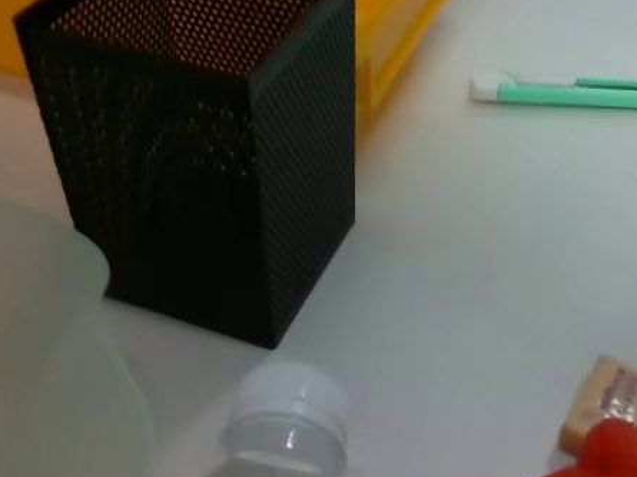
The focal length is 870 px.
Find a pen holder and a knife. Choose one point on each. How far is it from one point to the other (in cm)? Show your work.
Pen holder: pixel (198, 125), depth ≈ 23.5 cm
Knife: pixel (611, 93), depth ≈ 39.7 cm
Gap across the image ≈ 15.4 cm
Depth gap = 39.7 - 23.5 = 16.2 cm
Straight-line distance = √(gap across the image² + depth gap²) = √(15.4² + 16.2²) = 22.4 cm
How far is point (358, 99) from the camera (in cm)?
34.1
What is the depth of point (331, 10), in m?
0.26
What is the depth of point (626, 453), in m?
0.19
